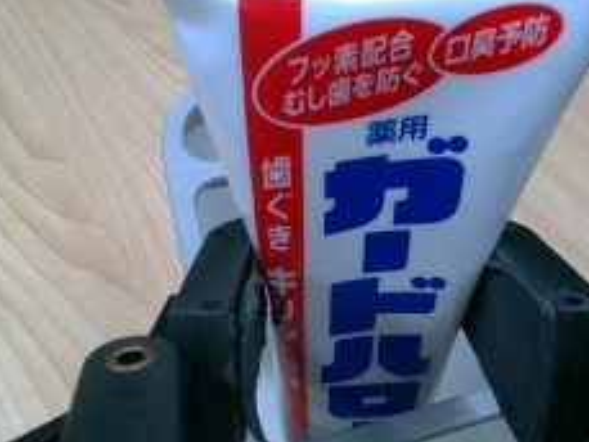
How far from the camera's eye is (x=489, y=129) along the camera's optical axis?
0.07 m

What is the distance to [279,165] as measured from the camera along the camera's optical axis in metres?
0.07

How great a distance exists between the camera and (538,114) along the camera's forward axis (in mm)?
64

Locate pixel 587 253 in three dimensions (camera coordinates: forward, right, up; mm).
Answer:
(282, 152, -17)

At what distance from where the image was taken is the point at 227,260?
85 mm

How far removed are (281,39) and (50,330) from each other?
22.5 centimetres

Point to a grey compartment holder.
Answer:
(191, 142)

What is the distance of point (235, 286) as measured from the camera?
0.255 feet

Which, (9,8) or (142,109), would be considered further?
(9,8)

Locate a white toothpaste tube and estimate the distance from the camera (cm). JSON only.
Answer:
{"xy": [394, 168], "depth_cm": 6.8}

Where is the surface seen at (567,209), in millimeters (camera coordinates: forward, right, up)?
(301, 151, 6)

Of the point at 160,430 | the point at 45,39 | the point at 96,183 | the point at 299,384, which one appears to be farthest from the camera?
the point at 45,39

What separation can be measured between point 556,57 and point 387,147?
0.068 feet

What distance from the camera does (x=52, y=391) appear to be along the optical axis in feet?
0.75

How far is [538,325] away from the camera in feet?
0.24

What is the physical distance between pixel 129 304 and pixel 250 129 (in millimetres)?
207

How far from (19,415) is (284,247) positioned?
0.631 ft

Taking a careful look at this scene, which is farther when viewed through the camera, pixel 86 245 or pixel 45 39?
pixel 45 39

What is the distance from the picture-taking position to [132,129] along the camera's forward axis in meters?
0.33
